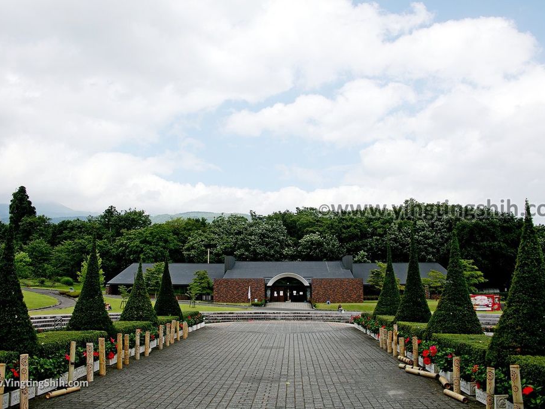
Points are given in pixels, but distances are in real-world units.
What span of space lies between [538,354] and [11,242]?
500 inches

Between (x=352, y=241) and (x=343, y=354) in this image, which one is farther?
(x=352, y=241)

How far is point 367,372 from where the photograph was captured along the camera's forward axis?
539 inches

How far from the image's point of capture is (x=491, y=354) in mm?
10027

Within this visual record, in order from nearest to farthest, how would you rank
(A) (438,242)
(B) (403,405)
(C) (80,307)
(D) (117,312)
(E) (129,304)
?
1. (B) (403,405)
2. (C) (80,307)
3. (E) (129,304)
4. (D) (117,312)
5. (A) (438,242)

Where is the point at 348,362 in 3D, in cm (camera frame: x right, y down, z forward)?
(259, 540, 1537)

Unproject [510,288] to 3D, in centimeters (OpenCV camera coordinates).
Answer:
(570, 202, 1084)

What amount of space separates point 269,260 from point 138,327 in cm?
4975

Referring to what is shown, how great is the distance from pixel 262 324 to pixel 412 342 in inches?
741

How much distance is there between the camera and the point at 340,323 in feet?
113

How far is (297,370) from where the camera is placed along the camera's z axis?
13669 mm

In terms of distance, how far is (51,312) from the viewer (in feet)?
108

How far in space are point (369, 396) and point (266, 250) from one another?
56.1 metres

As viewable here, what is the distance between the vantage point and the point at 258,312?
39137 millimetres

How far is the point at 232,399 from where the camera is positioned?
10.1 metres

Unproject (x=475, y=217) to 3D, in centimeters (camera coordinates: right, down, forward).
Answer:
(2913, 192, 6500)

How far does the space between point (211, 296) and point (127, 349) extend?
4075 centimetres

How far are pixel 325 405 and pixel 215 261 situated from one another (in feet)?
195

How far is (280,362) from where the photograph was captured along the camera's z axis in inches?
600

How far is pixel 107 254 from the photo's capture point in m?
72.9

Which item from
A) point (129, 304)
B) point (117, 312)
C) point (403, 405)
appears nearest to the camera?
point (403, 405)

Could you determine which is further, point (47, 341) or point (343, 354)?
point (343, 354)

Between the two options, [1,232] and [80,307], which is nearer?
[80,307]
